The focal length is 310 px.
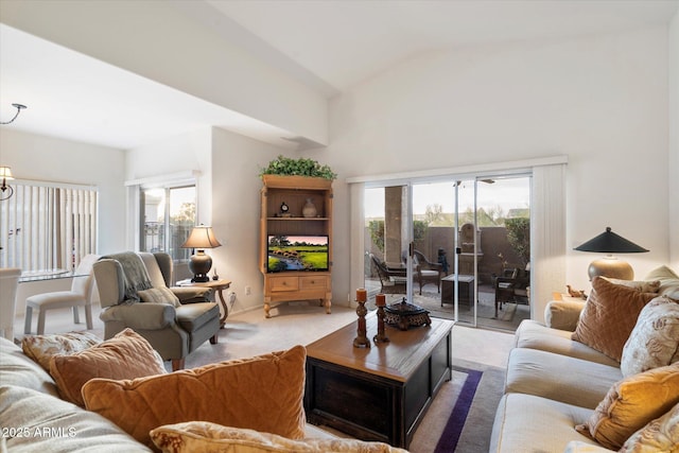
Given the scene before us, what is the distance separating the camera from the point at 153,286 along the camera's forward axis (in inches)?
116

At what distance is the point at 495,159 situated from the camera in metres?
3.84

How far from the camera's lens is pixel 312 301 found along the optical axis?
5.09m

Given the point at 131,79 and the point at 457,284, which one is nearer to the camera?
the point at 131,79

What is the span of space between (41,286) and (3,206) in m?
1.19

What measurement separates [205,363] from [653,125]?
192 inches

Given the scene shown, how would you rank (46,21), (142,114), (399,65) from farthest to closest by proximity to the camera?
(399,65), (142,114), (46,21)

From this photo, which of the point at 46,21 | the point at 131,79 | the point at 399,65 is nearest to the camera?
the point at 46,21

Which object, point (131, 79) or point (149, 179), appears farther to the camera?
point (149, 179)

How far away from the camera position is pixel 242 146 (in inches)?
179

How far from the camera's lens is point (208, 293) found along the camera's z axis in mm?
3277

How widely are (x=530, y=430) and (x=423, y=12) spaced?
3778 mm

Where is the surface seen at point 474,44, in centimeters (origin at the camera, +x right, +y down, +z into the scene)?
(170, -229, 392)

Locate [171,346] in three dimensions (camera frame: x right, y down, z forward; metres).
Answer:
(-1.36, 0.97, 2.52)

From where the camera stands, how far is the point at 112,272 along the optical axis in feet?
8.34

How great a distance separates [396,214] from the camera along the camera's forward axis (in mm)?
4625

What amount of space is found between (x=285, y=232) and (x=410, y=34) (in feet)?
10.4

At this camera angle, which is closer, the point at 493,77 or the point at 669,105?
the point at 669,105

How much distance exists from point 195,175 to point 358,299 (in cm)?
325

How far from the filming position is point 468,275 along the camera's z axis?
4.09 m

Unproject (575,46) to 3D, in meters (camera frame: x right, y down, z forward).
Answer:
(2.60, -1.99, 3.44)

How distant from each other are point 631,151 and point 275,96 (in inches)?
159

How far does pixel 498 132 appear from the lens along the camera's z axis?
151 inches
